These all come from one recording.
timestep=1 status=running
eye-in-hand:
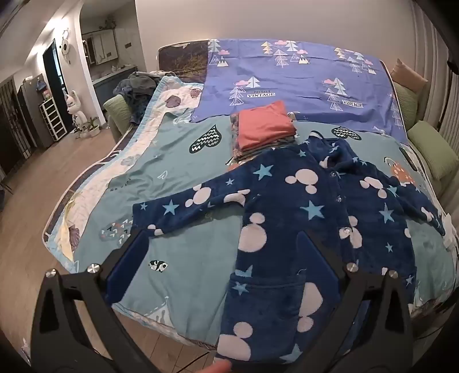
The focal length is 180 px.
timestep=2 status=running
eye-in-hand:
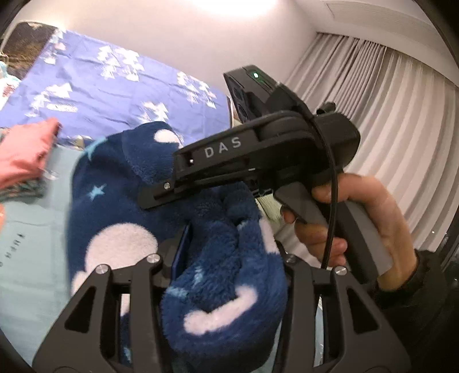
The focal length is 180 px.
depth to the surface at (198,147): 0.091m.
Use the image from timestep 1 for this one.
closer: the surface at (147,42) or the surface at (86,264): The surface at (86,264).
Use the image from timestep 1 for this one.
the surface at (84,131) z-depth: 2.165m.
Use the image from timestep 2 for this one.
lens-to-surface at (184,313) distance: 0.060m.
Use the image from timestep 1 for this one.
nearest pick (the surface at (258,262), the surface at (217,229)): The surface at (258,262).
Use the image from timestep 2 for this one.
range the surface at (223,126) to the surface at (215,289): 1.264m.
